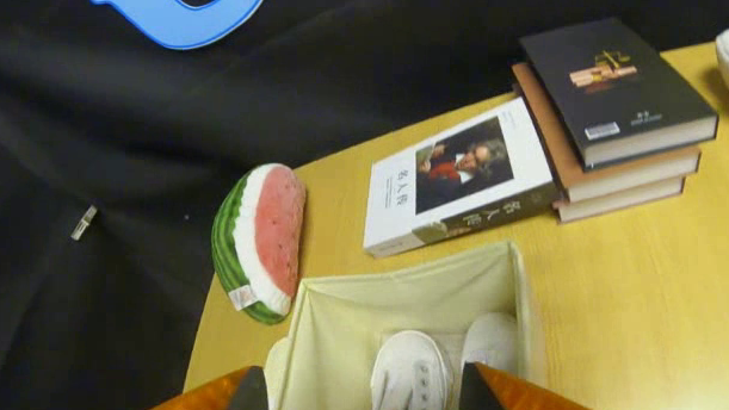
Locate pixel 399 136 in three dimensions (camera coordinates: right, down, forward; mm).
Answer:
(64, -147, 716)

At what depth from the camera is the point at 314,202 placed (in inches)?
28.04

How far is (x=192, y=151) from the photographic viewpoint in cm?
84.0

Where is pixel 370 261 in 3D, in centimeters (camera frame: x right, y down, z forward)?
(0.8, 9.2, 54.7)

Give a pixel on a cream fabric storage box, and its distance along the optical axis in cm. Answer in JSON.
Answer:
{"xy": [331, 351], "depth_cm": 35.1}

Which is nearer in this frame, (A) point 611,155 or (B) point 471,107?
(A) point 611,155

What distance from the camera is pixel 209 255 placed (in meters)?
1.049

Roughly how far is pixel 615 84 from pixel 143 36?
0.794 m

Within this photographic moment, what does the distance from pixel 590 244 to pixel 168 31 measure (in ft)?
2.610

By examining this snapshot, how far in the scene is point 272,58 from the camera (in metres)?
0.686

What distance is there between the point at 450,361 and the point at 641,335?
0.203 metres

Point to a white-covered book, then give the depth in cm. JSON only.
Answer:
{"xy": [456, 178], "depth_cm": 48.2}

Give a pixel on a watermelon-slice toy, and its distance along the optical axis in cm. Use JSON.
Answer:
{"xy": [259, 241], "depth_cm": 55.1}

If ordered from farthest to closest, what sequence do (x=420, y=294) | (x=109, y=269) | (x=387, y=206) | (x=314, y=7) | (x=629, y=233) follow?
(x=109, y=269), (x=314, y=7), (x=387, y=206), (x=629, y=233), (x=420, y=294)

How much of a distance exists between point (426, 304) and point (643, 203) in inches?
11.65

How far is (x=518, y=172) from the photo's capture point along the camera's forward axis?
0.420 metres

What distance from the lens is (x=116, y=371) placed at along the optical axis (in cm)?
78.3

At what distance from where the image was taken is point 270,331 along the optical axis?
1.865 ft

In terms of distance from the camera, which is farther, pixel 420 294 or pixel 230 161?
pixel 230 161

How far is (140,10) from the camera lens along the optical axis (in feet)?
1.847
